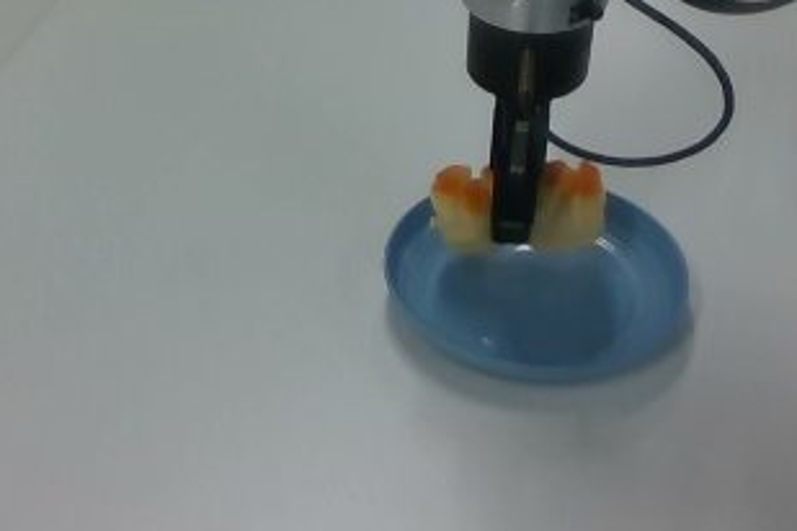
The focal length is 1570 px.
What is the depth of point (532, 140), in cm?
95.5
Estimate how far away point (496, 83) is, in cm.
94.5
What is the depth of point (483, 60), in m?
0.944
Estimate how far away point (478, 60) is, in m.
0.949
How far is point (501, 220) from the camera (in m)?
1.014
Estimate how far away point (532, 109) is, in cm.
94.6
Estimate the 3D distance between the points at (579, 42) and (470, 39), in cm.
6.5
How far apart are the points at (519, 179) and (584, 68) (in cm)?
7.7
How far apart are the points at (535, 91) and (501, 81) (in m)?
0.021
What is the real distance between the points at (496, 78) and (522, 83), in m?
0.016
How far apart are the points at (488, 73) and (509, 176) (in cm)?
6.3
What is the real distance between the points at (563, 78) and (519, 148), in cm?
5.0
